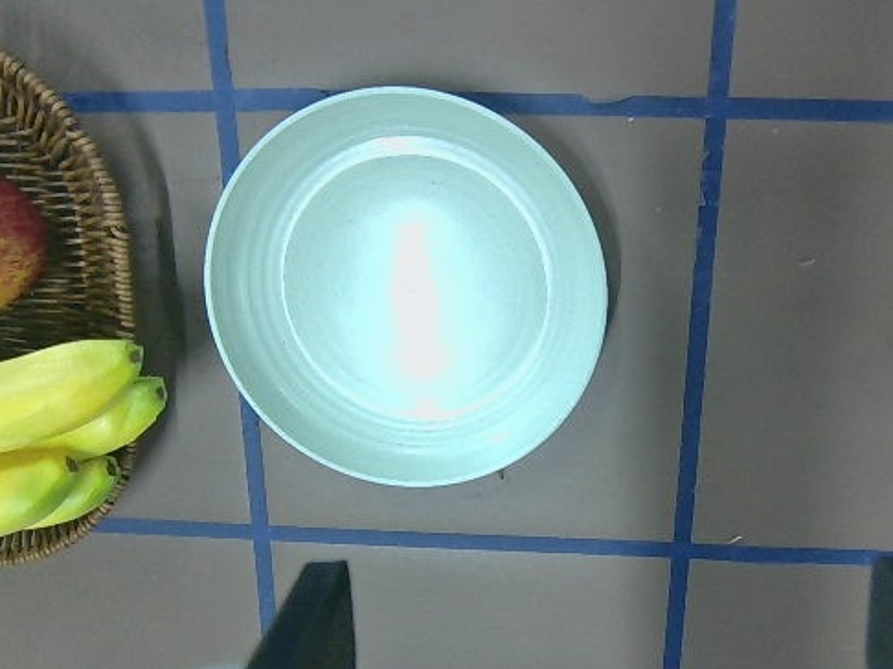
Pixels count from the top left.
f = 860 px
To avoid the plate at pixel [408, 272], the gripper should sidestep right.
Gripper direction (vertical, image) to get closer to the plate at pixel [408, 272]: up.
